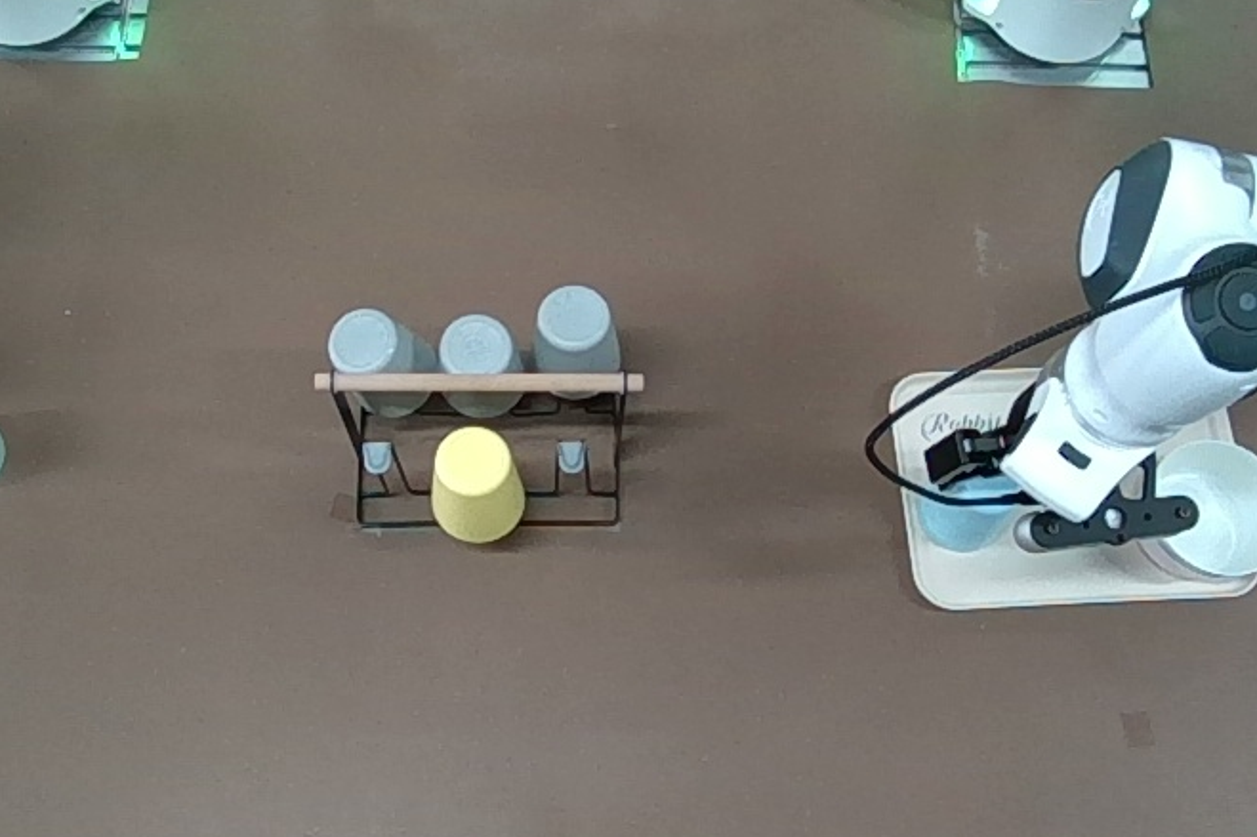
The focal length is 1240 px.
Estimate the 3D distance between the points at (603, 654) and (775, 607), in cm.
15.6
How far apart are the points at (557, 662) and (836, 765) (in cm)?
24.7
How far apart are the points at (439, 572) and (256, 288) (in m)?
0.333
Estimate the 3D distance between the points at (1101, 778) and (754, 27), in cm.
79.3
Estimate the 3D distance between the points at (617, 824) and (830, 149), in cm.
68.5
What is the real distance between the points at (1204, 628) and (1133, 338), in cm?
47.7
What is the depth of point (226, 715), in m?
1.052
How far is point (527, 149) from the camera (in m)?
1.226
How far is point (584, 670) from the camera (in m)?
1.065
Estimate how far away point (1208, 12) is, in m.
1.284
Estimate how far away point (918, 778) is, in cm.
103.3
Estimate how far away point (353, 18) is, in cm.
127.3
